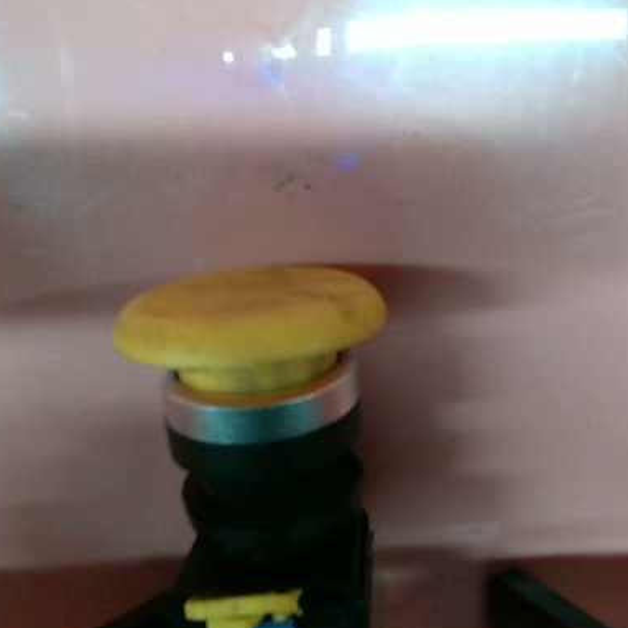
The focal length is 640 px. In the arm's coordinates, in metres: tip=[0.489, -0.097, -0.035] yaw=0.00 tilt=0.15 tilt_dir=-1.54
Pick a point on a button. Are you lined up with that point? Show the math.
Button: at (263, 434)
Where the gripper would land: (365, 571)
Error right in the picture ≈ -0.010 m
Error up in the picture ≈ 0.062 m
Picture right, in the arm's axes = (cos(yaw), sin(yaw)) = (cos(0.00), sin(0.00)) = (1.000, 0.000)
Picture up, in the arm's axes = (-sin(yaw), cos(yaw)) = (0.000, 1.000)
Move = error right × picture right + error up × picture up = -0.010 × (1.000, 0.000) + 0.062 × (0.000, 1.000) = (-0.010, 0.062) m
Goal = tip + move = (0.489, -0.097) + (-0.010, 0.062) = (0.479, -0.035) m
Length of the move = √((-0.010)² + 0.062²) = 0.063 m
Lined up (within 0.02 m)? 0.063 ≥ 0.02, so no
